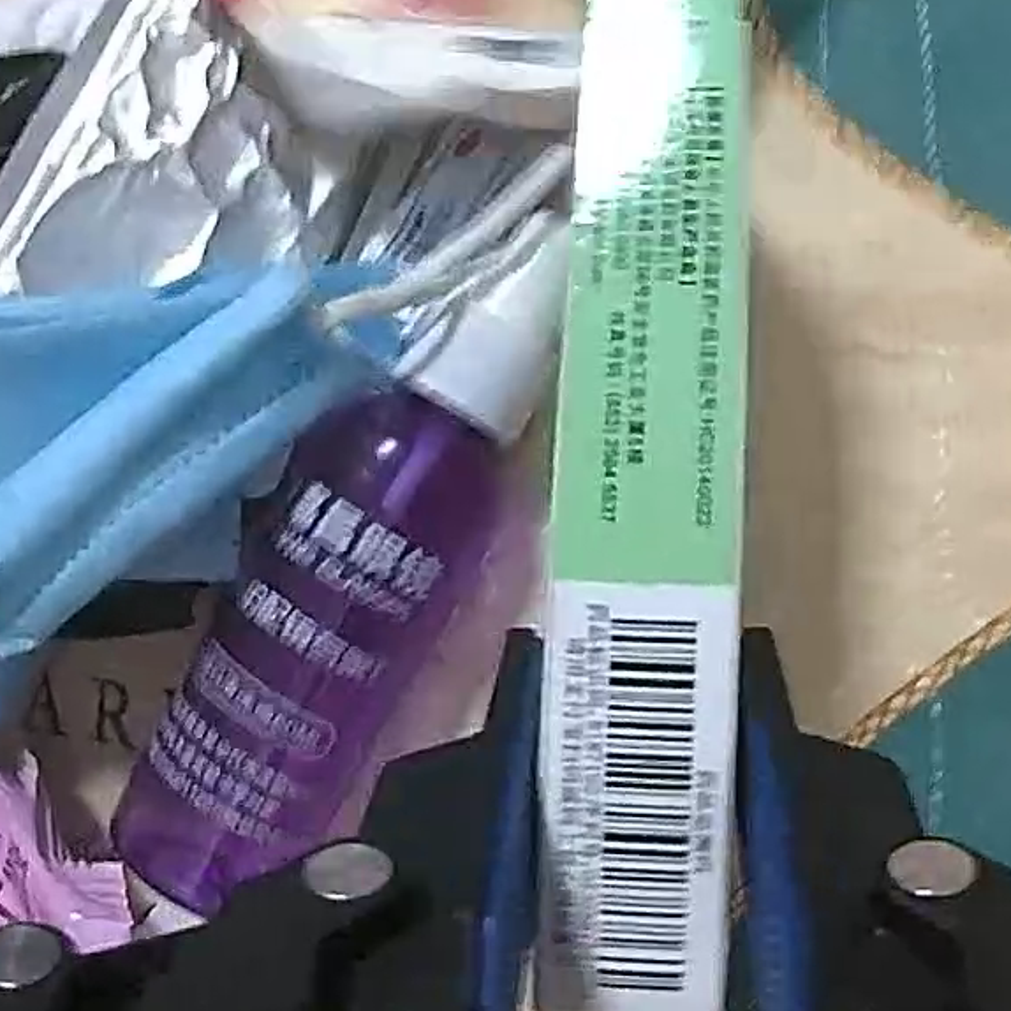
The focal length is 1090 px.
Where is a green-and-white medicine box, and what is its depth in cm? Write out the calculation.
Location: (647, 487)
Opposite edges: (553, 459), (743, 464)
Span in pixels = √((743 - 553)² + (464 - 459)²) = 190 px
Actual span ≈ 1.8 cm
Distance from the camera = focal length · actual span / span in pixels = 1090 · 1.8 / 190 = 10.3 cm
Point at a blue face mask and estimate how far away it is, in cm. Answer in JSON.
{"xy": [74, 451], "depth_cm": 14.0}
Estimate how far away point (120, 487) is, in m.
0.143
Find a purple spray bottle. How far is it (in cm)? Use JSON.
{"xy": [321, 631], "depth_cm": 15.2}
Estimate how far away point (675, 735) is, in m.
0.096
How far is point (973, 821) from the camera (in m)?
0.153
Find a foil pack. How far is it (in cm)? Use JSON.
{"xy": [127, 169], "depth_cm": 17.1}
